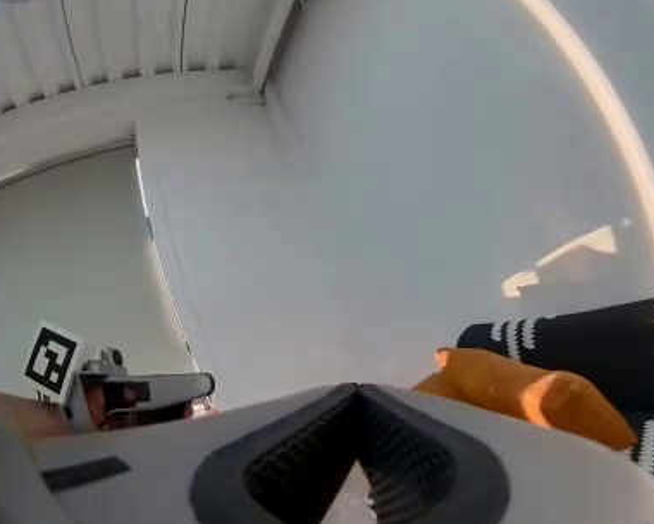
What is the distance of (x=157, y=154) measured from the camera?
4.732 feet

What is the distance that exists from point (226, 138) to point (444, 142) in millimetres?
1433

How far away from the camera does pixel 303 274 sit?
1.678m

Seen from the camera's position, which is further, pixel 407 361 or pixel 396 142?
pixel 407 361

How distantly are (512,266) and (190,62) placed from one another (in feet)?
7.437

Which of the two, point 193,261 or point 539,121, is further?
point 193,261

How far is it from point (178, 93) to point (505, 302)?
224.7 centimetres

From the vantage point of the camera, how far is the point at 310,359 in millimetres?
1583

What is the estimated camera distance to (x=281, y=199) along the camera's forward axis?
172.1 centimetres

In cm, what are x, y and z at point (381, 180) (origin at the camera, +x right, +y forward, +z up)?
(25.7, 120.2, 39.6)

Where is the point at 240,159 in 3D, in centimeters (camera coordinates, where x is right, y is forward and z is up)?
(-59.4, 166.1, 67.8)

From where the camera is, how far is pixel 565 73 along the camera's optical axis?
42.9 centimetres

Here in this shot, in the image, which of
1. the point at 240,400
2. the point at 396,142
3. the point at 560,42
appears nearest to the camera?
the point at 560,42

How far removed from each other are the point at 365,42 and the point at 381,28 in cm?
11.2

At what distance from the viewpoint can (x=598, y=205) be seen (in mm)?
481

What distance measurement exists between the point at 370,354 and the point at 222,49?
235.6 cm

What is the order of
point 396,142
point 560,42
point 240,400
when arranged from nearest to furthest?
point 560,42, point 396,142, point 240,400

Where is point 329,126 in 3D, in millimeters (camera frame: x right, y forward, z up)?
(1, 1412, 786)

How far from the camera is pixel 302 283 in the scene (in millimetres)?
1660

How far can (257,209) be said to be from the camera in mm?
1641

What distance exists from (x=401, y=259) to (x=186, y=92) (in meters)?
1.808

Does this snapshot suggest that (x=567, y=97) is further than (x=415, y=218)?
No

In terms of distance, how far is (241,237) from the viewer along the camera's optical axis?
157.0cm
